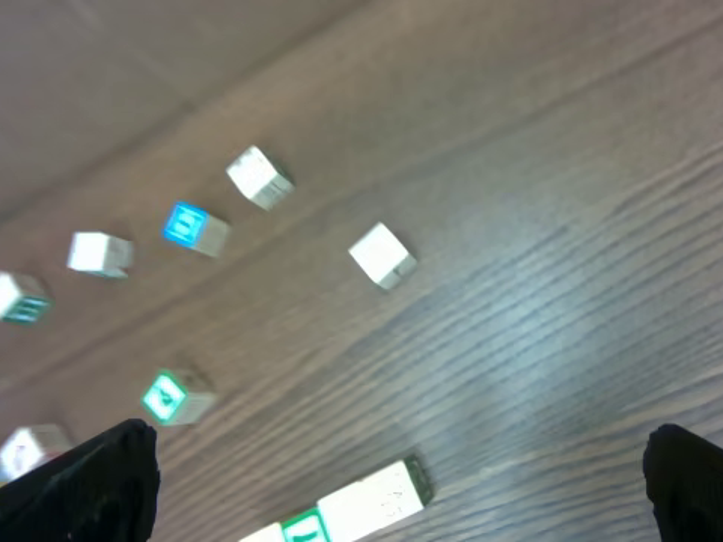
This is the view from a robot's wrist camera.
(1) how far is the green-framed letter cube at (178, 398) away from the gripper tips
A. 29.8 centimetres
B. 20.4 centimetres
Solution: A
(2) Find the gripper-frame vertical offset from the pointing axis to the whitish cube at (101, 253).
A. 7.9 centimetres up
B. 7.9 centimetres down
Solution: B
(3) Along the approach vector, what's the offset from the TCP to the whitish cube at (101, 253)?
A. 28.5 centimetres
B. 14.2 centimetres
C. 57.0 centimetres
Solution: A
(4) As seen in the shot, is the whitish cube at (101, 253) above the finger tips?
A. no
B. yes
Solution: B
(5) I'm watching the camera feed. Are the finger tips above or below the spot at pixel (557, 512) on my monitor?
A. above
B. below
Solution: A
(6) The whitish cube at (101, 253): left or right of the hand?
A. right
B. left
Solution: B
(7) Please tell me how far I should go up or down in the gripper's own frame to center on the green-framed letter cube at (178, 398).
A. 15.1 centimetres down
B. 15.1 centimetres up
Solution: A
